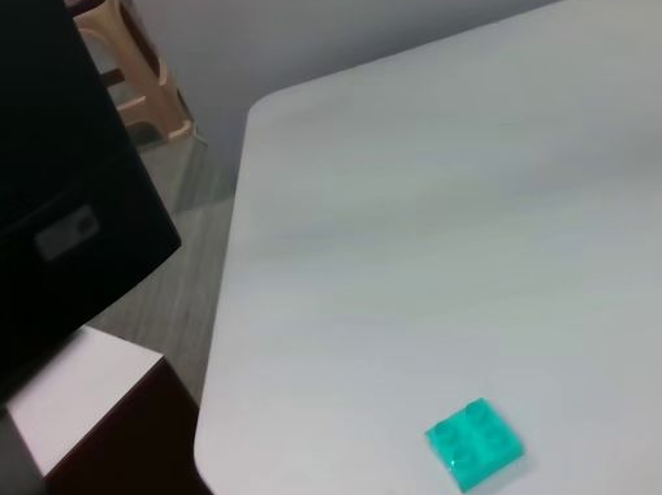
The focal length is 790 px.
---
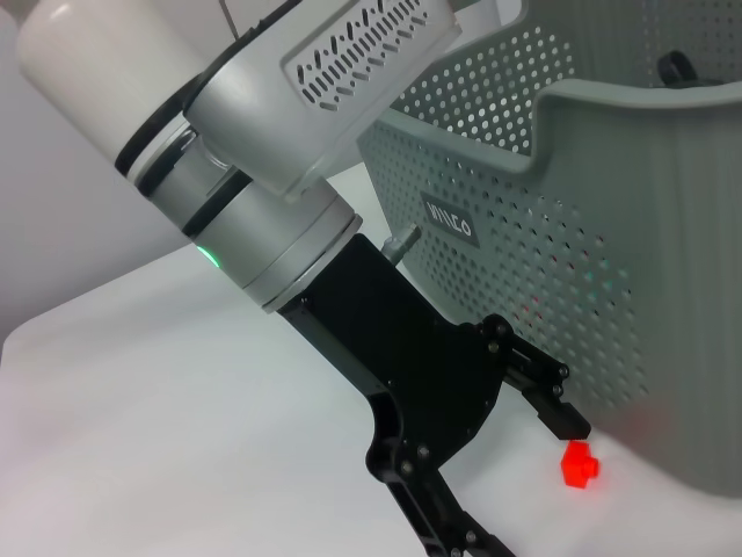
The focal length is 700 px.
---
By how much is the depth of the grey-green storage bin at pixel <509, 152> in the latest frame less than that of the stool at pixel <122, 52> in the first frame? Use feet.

6.6 ft

